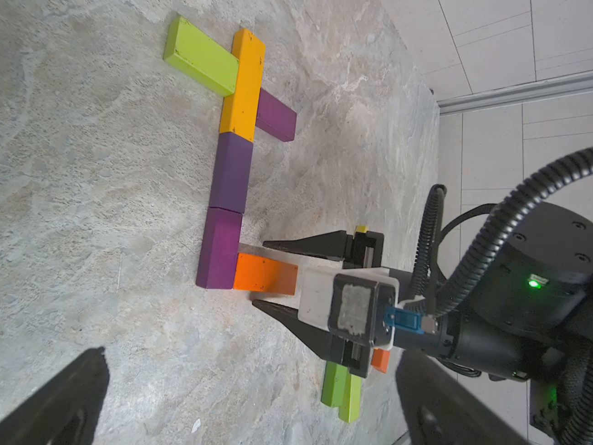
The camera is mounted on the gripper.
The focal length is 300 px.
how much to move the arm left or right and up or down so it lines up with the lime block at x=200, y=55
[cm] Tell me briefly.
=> 4.1 cm left and 6.6 cm up, then it's aligned.
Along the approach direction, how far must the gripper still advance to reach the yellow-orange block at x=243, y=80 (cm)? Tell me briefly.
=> 21.1 cm in the pointing direction.
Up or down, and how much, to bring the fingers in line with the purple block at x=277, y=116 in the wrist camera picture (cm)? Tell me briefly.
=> Nudge it 0.9 cm up.
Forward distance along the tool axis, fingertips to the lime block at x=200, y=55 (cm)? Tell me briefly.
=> 18.6 cm or so.
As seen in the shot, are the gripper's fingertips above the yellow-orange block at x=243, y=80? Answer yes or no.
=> No.
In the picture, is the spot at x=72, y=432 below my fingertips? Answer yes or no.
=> Yes.
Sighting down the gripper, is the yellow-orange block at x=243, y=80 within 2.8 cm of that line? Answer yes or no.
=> no
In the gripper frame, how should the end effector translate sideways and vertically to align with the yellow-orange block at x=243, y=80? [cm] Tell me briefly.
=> You'd move 0.9 cm left and 4.5 cm up.
